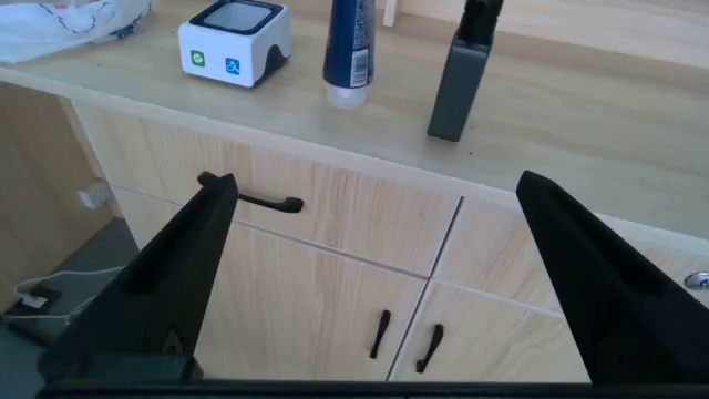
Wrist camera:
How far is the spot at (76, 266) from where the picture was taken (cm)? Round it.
The camera is 129 cm from the spot at (76, 266).
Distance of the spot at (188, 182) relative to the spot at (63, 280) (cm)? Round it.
Straight line: 119 cm.
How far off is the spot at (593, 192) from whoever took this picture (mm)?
Looks like 335 mm.
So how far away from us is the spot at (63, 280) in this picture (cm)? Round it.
Depth: 125 cm.
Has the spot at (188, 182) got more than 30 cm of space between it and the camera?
Yep.
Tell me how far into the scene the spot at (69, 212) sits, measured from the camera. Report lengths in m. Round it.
Its depth is about 1.24 m.
